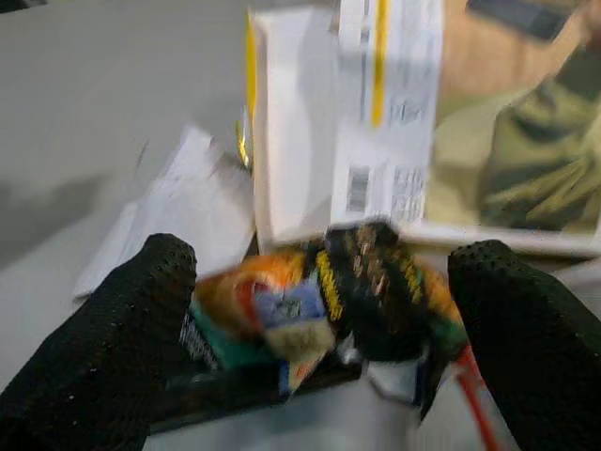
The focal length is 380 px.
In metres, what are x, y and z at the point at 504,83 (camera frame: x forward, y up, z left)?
(0.127, 0.045, -0.067)

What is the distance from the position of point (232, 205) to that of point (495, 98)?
4.45 inches

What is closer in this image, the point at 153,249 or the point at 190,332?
the point at 153,249

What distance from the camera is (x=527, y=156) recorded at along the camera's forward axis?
0.409 feet

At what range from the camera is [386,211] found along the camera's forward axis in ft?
0.453

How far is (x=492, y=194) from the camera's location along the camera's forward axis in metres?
0.129

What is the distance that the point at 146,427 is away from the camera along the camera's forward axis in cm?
7.0

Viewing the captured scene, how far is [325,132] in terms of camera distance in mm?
141

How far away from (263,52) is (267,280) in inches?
3.77

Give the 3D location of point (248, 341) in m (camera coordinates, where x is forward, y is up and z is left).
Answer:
(0.127, -0.040, 0.017)

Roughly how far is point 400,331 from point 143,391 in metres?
0.082

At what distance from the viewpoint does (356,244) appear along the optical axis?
133 mm

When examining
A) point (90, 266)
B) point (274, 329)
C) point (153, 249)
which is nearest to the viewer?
point (153, 249)

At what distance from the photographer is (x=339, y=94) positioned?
133 millimetres

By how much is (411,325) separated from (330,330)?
0.092ft

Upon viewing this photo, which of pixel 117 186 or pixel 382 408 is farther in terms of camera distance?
pixel 117 186

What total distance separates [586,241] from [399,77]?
0.083 m

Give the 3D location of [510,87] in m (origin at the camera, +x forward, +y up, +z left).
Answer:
(0.127, 0.044, -0.069)

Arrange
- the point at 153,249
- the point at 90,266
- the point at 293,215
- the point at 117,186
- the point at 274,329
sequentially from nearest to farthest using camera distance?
1. the point at 153,249
2. the point at 274,329
3. the point at 293,215
4. the point at 90,266
5. the point at 117,186

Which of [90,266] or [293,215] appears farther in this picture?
[90,266]

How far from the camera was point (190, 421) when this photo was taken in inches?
4.96

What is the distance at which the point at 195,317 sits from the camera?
129 mm

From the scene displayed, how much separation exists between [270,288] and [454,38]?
105mm
